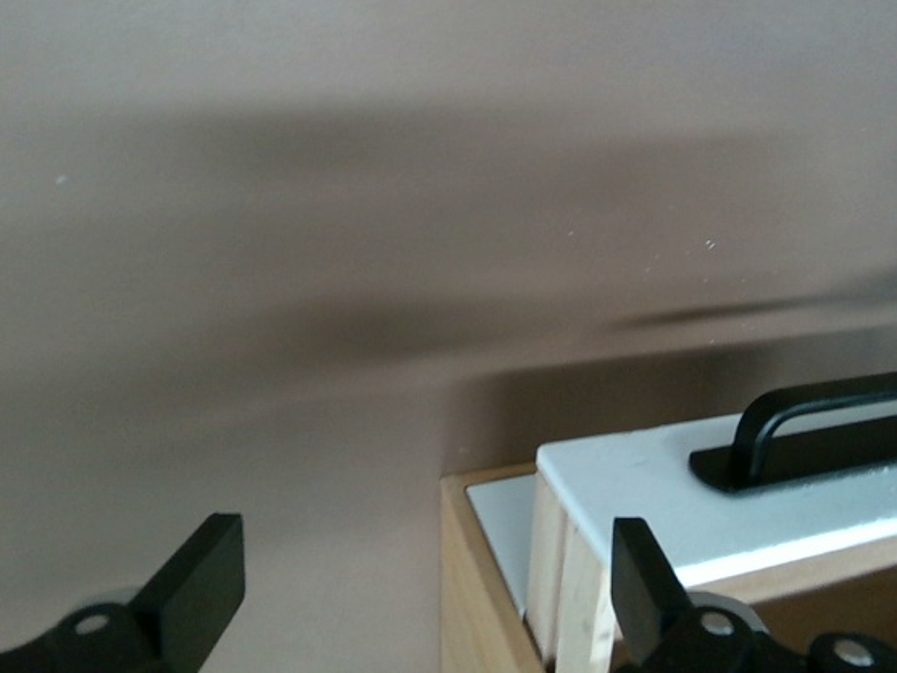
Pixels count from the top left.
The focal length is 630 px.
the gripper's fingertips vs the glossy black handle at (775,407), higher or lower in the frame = lower
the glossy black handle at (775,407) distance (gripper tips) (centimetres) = 17.0
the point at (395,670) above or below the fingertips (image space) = below
